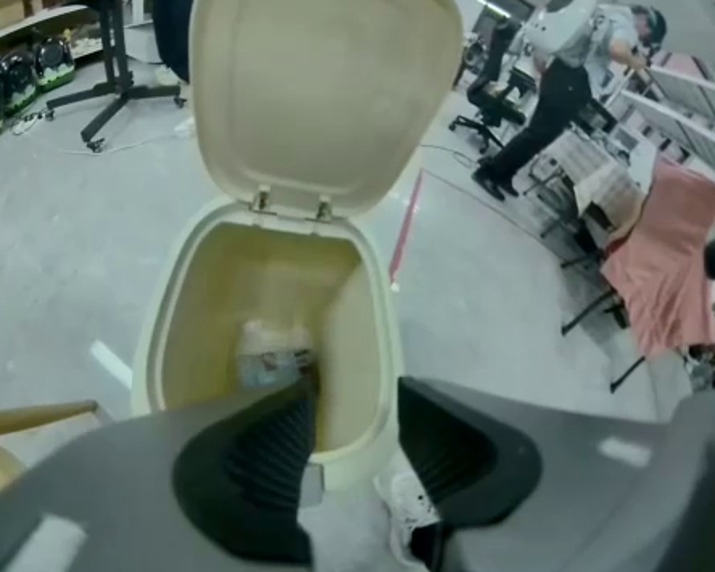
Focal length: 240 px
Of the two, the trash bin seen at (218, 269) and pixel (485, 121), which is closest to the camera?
Going with the trash bin seen at (218, 269).
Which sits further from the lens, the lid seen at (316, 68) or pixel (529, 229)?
The farther one is pixel (529, 229).
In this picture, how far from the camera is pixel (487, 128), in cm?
It's roughly 188.6 cm from the lens.
